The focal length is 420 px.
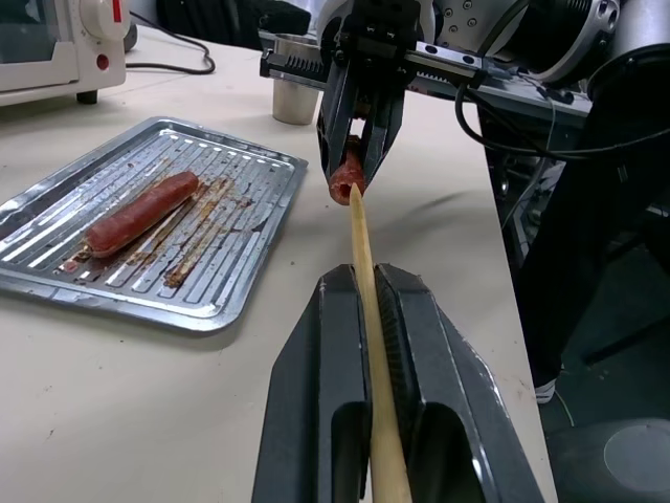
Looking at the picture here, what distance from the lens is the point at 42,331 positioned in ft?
0.553

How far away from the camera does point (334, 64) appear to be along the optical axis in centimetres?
21.8

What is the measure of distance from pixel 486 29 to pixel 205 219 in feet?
0.717

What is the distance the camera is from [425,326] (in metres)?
0.070

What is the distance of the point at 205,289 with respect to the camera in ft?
0.666

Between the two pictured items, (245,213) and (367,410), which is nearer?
(367,410)

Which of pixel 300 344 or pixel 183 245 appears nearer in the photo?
pixel 300 344

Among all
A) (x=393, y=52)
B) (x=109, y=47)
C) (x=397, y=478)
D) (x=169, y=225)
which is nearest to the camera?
(x=397, y=478)

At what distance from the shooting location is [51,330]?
17.0cm

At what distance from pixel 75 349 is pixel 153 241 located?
7.7cm

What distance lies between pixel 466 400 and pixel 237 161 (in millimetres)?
307

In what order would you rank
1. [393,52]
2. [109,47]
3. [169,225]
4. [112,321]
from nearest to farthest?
[112,321] < [393,52] < [169,225] < [109,47]

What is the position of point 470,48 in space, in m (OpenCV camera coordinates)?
(0.092, -0.139, 0.276)

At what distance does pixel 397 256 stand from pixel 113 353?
168 millimetres

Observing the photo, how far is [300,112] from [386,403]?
16.87 inches

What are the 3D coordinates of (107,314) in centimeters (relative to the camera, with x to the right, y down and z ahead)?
(-10.0, 2.7, 18.2)

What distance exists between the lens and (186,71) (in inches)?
22.20

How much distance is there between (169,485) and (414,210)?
0.258 metres

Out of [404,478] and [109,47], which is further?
[109,47]

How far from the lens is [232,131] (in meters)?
0.407

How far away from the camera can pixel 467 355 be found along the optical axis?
6.7 cm

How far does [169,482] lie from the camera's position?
0.428 ft

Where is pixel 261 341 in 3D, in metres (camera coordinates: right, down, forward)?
(-0.033, 0.040, 0.187)
